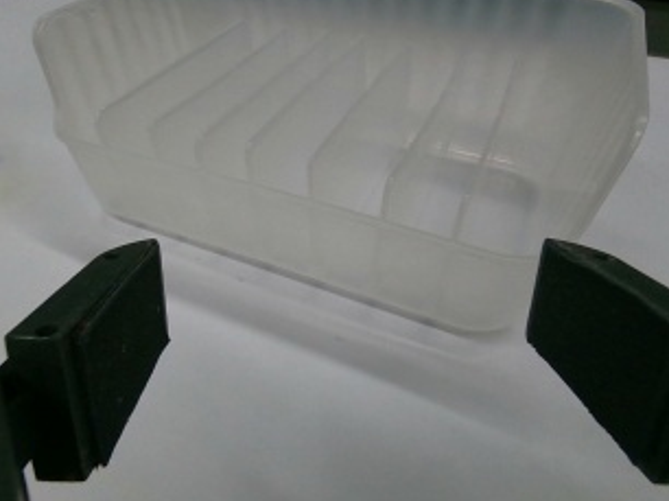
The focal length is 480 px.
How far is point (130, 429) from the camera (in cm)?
16.8
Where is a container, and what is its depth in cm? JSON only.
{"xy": [361, 134], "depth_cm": 22.8}
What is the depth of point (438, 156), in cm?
27.5
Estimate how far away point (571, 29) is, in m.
0.215
